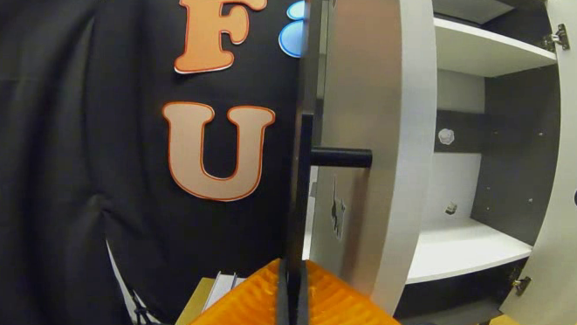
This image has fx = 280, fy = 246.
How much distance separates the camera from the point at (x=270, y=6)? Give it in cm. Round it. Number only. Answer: 66
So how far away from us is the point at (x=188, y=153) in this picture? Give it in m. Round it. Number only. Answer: 0.71
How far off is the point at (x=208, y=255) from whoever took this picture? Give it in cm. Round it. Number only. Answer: 79
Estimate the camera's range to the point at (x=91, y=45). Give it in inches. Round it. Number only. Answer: 25
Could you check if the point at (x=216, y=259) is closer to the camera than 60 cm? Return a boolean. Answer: False
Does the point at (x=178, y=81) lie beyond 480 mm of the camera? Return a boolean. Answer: True
